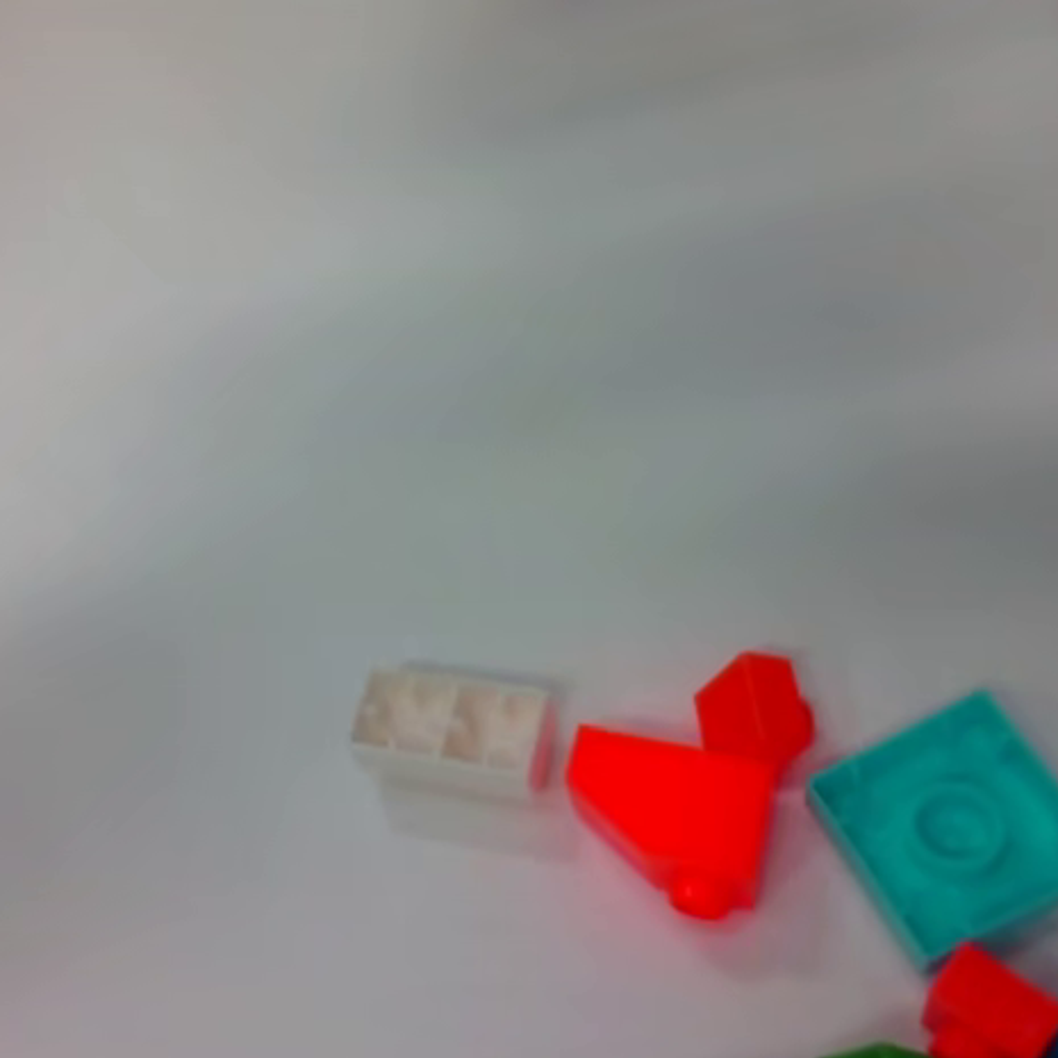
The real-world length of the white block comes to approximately 3 cm.
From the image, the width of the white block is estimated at 2 cm.
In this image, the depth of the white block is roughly 22 cm.
